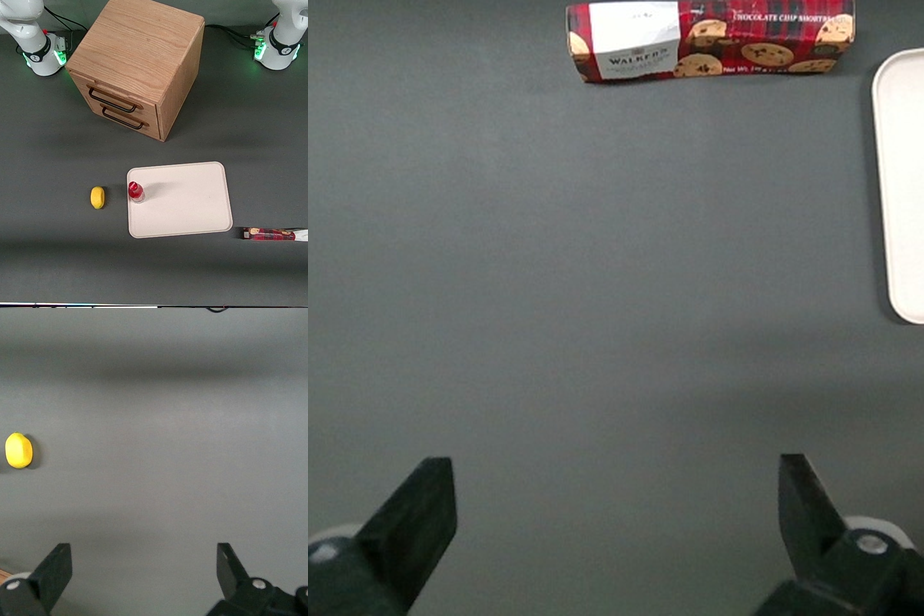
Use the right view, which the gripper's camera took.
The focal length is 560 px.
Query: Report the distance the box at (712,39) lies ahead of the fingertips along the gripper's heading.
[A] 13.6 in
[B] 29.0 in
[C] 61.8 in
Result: A
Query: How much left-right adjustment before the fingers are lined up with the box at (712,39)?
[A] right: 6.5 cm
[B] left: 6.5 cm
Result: A
